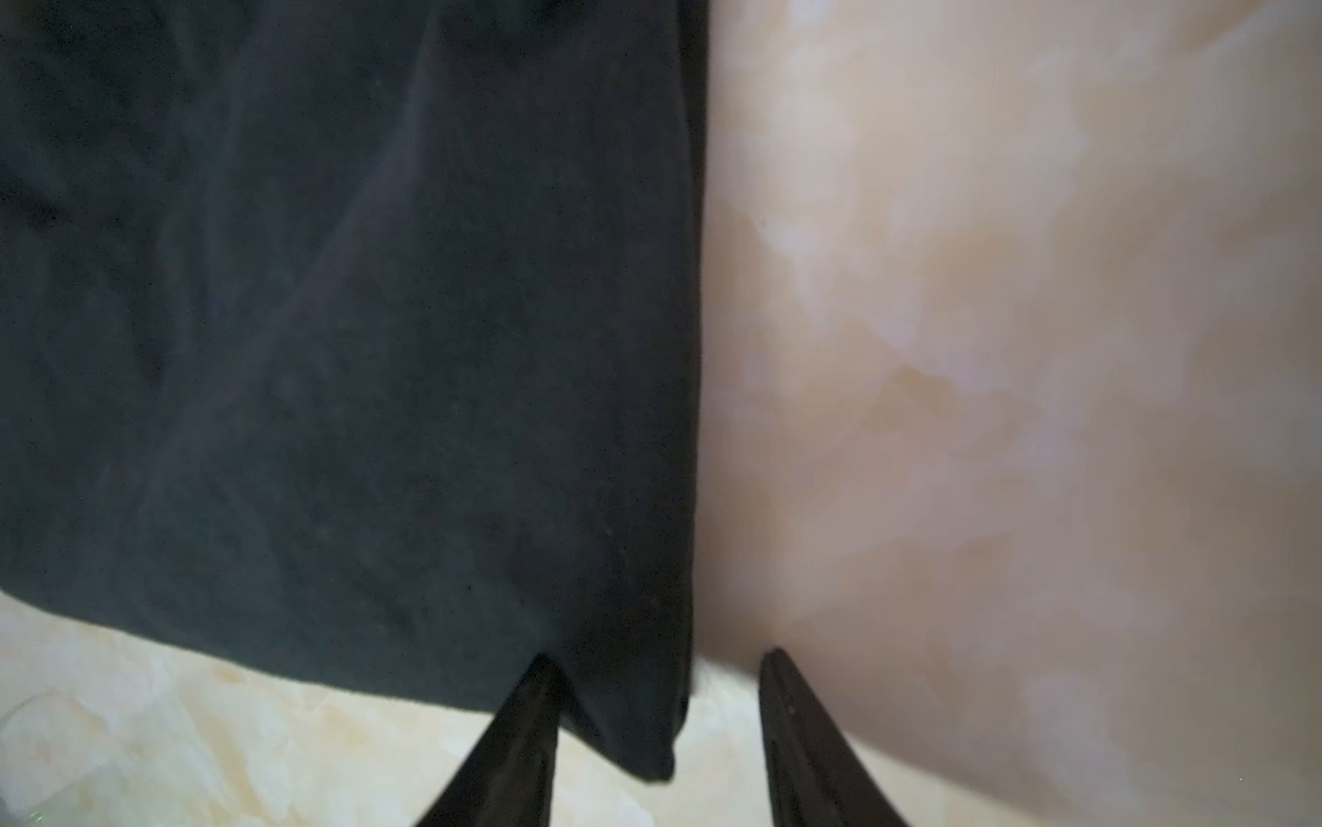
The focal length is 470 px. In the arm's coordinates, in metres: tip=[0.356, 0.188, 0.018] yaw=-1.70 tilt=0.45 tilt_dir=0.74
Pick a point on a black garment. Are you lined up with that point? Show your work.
Black garment: at (351, 216)
Spot straight below the gripper: (656, 672)
Gap right in the image ≈ -0.065 m
Gap up in the image ≈ 0.086 m
Image right, in the arm's axes = (cos(yaw), sin(yaw)) = (cos(-1.70), sin(-1.70)) = (-0.129, -0.992)
Image up, in the arm's axes = (-sin(yaw), cos(yaw)) = (0.992, -0.129)
Move = gap right × image right + gap up × image up = -0.065 × (-0.129, -0.992) + 0.086 × (0.992, -0.129) = (0.094, 0.053) m
New position = tip + move = (0.356, 0.188) + (0.094, 0.053) = (0.450, 0.241) m
Length of the move = √(0.094² + 0.053²) = 0.108 m
Lined up (within 0.02 m)? 0.108 ≥ 0.02, so no
